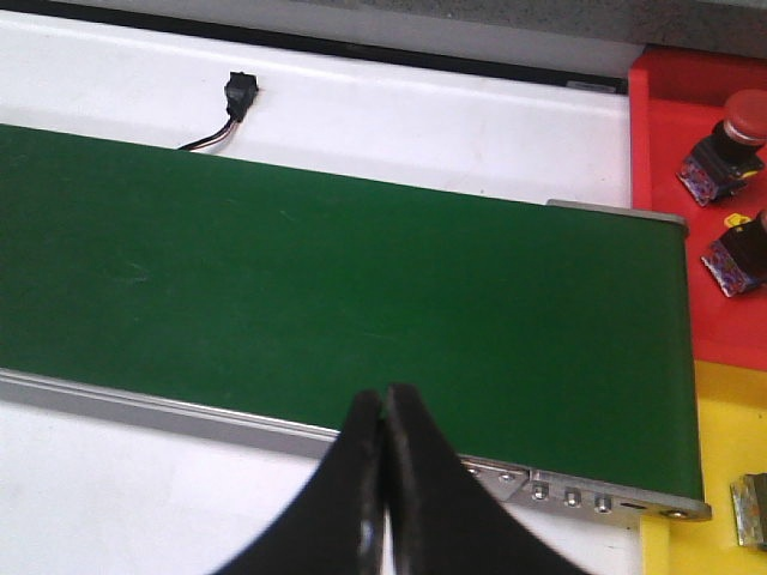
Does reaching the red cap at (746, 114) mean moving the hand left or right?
right
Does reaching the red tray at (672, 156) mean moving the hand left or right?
right
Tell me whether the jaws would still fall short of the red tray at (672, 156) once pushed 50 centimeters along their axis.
no
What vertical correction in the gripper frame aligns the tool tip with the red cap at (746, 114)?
up 3.5 centimeters
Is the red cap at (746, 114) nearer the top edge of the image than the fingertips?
yes
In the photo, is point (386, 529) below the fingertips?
yes
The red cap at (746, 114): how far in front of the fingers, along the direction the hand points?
approximately 27.4 centimeters
